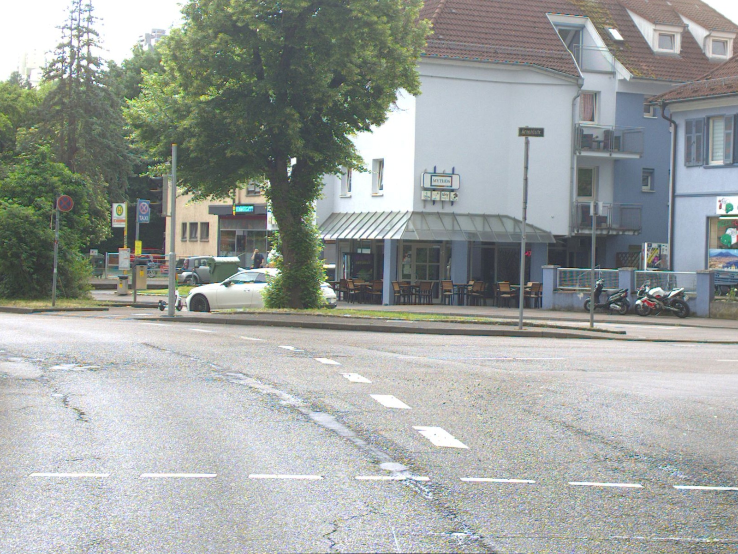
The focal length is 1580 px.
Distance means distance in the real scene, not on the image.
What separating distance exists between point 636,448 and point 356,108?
2738 centimetres

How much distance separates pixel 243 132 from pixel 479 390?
843 inches

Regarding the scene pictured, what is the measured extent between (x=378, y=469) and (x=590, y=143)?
48226 mm

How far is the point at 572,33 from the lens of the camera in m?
60.2

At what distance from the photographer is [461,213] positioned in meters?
57.0

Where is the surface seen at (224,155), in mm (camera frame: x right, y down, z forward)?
(-3543, -2970, 38904)

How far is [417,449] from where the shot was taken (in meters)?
12.1

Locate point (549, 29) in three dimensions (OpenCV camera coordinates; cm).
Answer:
(687, -936, 6007)

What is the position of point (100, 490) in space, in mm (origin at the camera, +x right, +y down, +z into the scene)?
(-1671, 1318, 9884)

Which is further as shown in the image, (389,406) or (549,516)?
(389,406)

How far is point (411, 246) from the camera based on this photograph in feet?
202

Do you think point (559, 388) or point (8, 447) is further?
point (559, 388)

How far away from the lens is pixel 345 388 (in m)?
17.6

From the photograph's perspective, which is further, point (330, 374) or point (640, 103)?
point (640, 103)

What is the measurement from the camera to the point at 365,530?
338 inches

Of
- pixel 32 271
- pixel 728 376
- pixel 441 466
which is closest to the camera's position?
pixel 441 466

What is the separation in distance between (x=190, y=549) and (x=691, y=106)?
48324 millimetres

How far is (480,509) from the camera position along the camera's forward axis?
9.33 m

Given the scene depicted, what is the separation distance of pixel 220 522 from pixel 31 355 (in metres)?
13.6

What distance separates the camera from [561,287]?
172ft

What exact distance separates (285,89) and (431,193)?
2066 cm

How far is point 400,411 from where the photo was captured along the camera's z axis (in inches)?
598

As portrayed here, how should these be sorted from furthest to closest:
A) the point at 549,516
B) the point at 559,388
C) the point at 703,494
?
the point at 559,388 > the point at 703,494 > the point at 549,516
